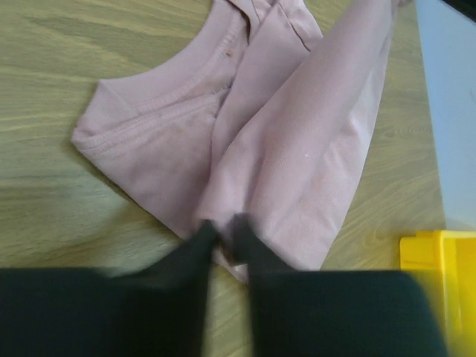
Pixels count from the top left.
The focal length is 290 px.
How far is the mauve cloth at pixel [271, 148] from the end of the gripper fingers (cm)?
7.1
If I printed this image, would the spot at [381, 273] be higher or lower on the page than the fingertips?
lower
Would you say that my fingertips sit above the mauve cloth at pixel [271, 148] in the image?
no
